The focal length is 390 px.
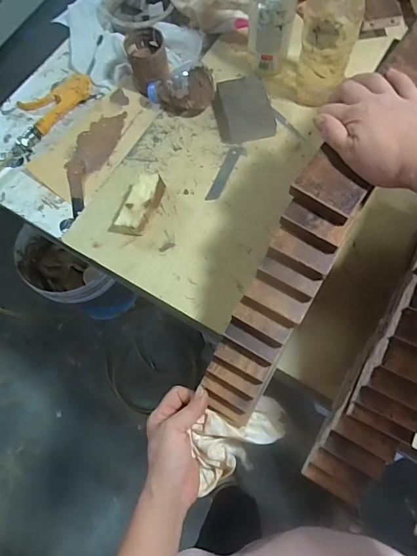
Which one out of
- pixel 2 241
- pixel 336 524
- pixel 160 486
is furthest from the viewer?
pixel 2 241

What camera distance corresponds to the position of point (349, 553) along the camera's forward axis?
353 mm

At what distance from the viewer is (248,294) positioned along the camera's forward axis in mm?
389

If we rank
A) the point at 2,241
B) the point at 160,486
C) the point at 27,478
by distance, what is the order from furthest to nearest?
the point at 2,241 → the point at 27,478 → the point at 160,486

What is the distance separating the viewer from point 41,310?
4.606 feet

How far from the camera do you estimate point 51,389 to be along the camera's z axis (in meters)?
1.34

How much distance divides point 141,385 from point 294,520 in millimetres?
623

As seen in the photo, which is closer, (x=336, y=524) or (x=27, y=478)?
(x=336, y=524)

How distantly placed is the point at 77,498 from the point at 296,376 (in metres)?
1.07

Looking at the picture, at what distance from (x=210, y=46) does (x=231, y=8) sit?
0.214 ft

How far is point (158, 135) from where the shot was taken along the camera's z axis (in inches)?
23.39

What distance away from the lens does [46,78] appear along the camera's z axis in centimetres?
66.5

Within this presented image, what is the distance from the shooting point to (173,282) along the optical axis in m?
0.51

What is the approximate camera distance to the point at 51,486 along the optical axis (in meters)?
1.20

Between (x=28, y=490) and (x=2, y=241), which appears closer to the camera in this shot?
(x=28, y=490)

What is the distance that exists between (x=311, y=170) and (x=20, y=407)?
133.9 cm

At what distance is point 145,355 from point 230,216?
0.94m

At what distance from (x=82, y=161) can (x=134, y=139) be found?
8.7 cm

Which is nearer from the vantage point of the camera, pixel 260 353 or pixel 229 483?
pixel 260 353

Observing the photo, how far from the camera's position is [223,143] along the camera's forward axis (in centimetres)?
58.3

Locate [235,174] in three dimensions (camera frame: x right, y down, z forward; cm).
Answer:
(4.0, -15.1, 56.2)

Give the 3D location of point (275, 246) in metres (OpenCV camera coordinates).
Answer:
(0.064, -0.031, 0.372)

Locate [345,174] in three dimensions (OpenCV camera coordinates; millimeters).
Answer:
(127, -97, 360)
